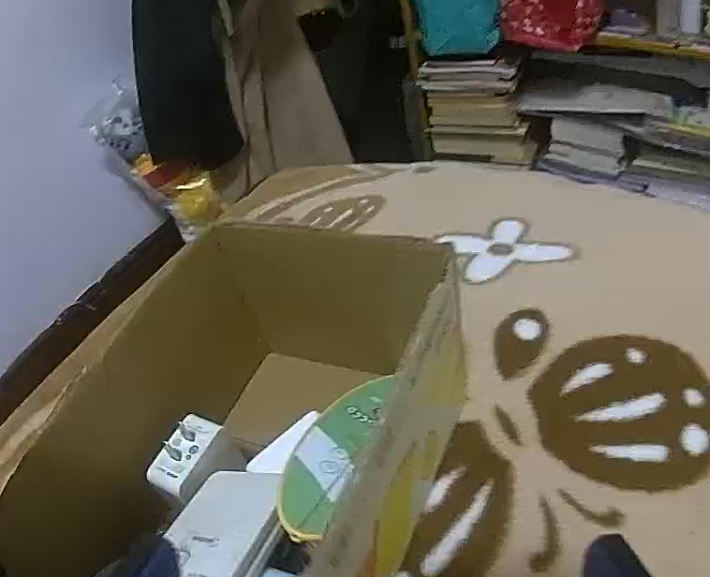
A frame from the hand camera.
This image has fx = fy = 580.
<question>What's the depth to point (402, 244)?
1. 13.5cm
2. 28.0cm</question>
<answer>2. 28.0cm</answer>
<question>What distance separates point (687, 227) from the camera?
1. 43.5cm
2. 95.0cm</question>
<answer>1. 43.5cm</answer>
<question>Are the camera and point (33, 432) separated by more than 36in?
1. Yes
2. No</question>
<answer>2. No</answer>
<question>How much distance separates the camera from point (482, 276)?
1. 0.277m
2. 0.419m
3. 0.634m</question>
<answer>2. 0.419m</answer>
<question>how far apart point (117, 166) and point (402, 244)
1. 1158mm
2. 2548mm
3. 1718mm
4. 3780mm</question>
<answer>1. 1158mm</answer>
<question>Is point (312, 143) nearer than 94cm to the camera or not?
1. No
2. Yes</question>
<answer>1. No</answer>
